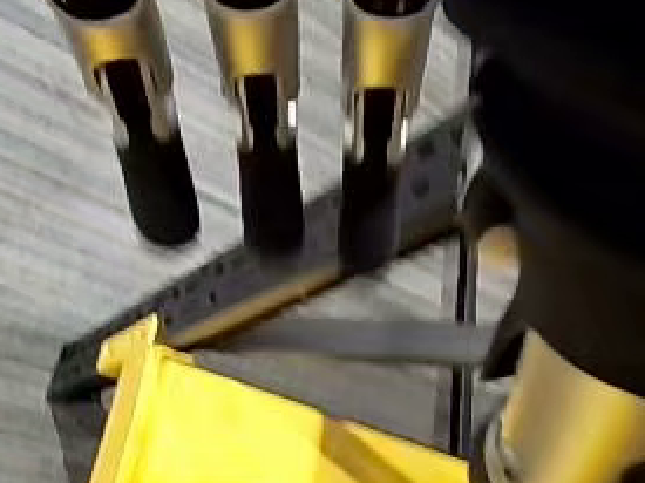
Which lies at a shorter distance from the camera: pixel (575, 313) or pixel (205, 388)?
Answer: Pixel (575, 313)
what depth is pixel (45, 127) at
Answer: 70.7cm
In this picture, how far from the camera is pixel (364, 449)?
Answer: 51.1cm
